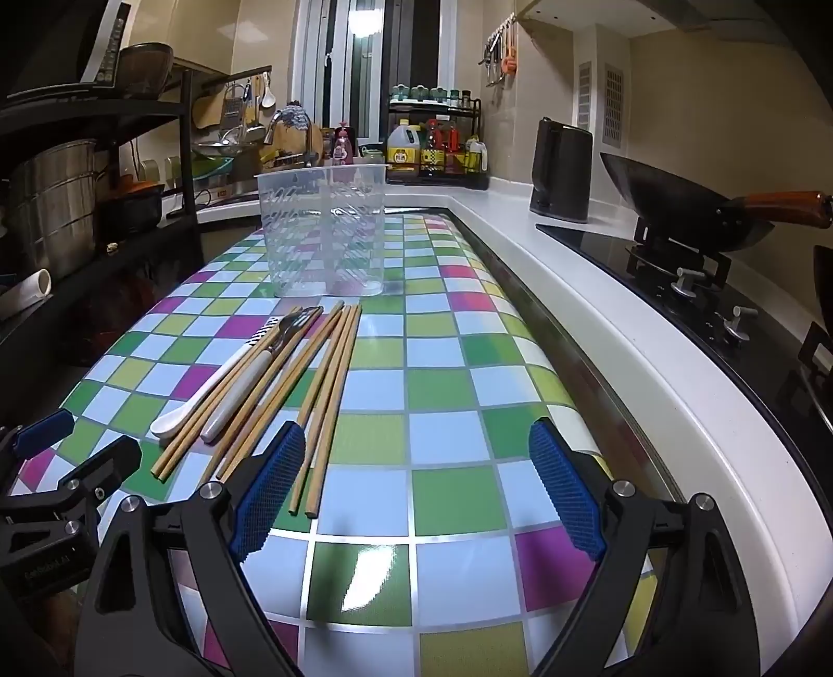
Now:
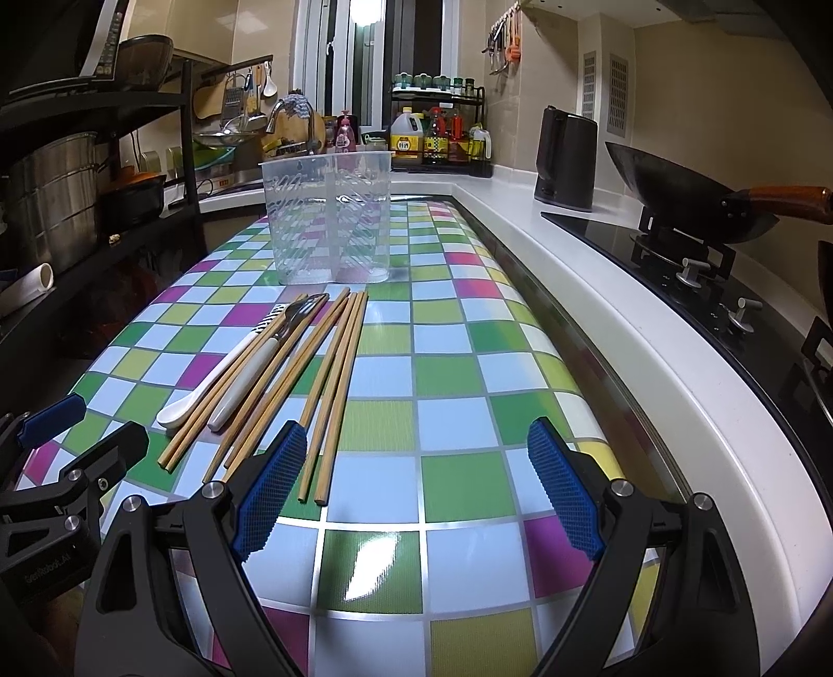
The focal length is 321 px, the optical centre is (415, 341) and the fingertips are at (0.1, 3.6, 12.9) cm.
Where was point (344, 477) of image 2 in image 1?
[334, 490]
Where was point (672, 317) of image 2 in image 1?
[667, 328]
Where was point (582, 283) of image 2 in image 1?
[576, 296]
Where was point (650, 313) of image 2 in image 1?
[645, 325]
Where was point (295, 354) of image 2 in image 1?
[289, 367]
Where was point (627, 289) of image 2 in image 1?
[621, 301]
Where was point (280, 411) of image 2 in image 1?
[273, 423]
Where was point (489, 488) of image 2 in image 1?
[479, 503]
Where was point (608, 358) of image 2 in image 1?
[602, 371]
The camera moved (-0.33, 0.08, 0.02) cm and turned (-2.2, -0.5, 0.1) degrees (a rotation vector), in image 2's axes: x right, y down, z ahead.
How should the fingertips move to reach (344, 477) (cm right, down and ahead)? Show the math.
Same point in image 1: (334, 490)
Lens distortion: too large to triangulate
Estimated depth ≈ 16.4 cm
Right of the camera ≈ -4.0 cm
Down from the camera ≈ 7.6 cm
Offset = (right, down, depth) − fingertips = (-4.0, 7.6, 16.4) − (0.1, 3.6, 12.9) = (-4.1, 4.0, 3.5) cm
If I closed now, would that point be between the fingertips? no
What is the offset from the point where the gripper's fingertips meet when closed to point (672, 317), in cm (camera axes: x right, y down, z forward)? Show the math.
Same point in image 1: (667, 328)
Lens distortion: too large to triangulate
Estimated depth ≈ 22.4 cm
Right of the camera ≈ 23.7 cm
Down from the camera ≈ -2.2 cm
Offset = (right, down, depth) − fingertips = (23.7, -2.2, 22.4) − (0.1, 3.6, 12.9) = (23.6, -5.8, 9.5) cm
If I closed now, would that point be between the fingertips? no
